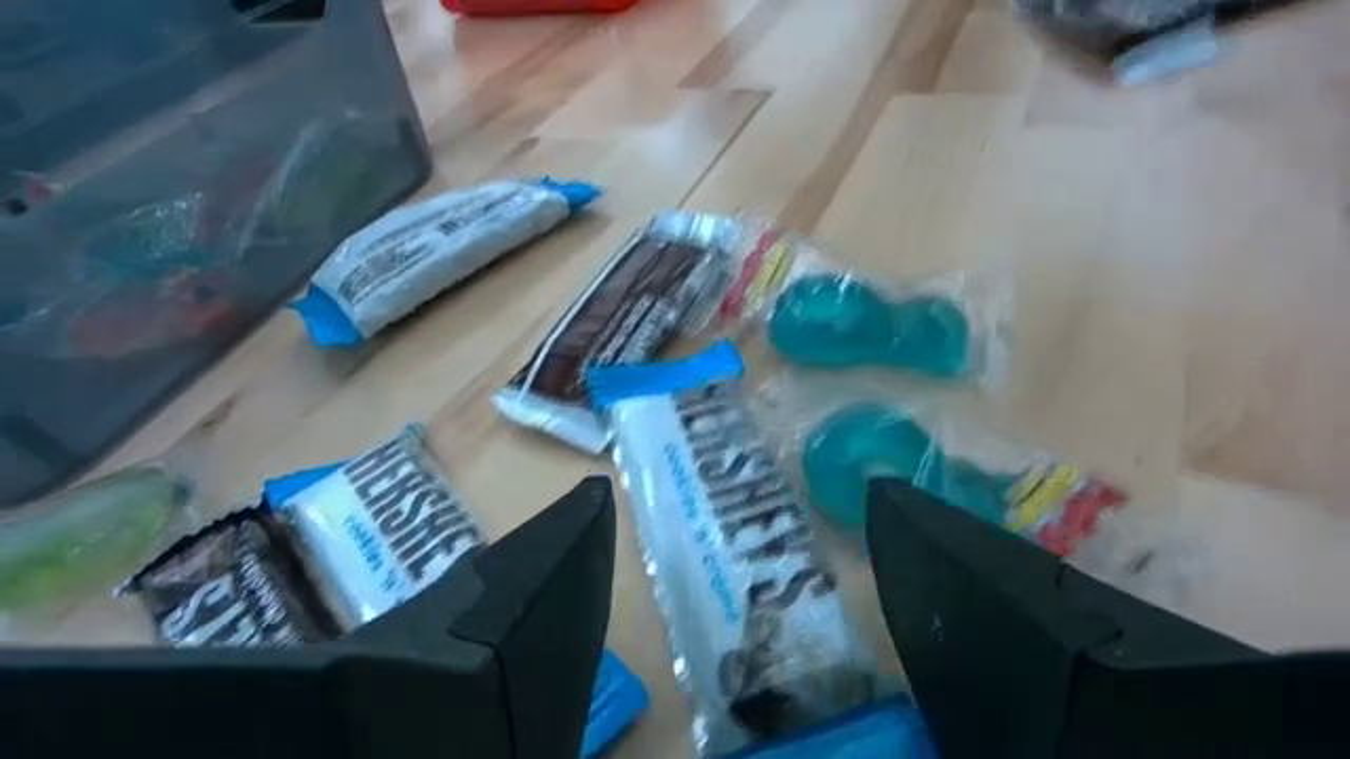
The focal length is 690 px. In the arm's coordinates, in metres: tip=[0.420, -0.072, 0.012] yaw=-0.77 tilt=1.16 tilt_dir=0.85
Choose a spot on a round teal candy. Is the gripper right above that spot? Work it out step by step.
Round teal candy: at (836, 325)
Where the gripper would land: (747, 535)
Gap right in the picture ≈ 0.023 m
Gap up in the picture ≈ 0.051 m
Picture right, in the arm's axes = (cos(yaw), sin(yaw)) = (cos(-0.77), sin(-0.77)) = (0.718, -0.696)
Picture up, in the arm's axes = (-sin(yaw), cos(yaw)) = (0.696, 0.718)
Move = gap right · picture right + gap up · picture up = 0.023 · (0.718, -0.696) + 0.051 · (0.696, 0.718) = (0.052, 0.021) m
Goal = tip + move = (0.420, -0.072) + (0.052, 0.021) = (0.472, -0.051) m
Distance to move = √(0.052² + 0.021²) = 0.056 m
Lined up (within 0.02 m)? 0.056 ≥ 0.02, so no
